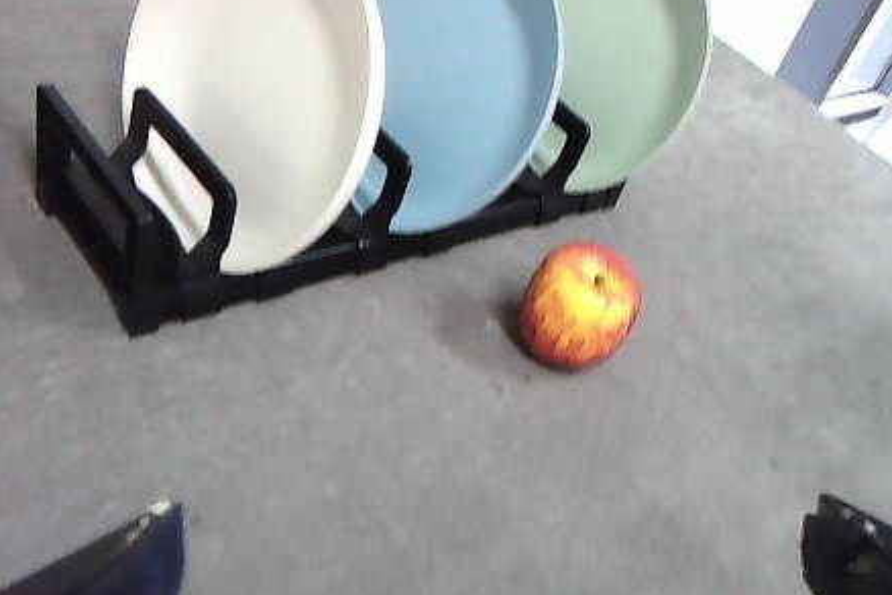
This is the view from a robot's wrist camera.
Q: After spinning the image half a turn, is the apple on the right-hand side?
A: No
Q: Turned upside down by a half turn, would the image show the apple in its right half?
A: No
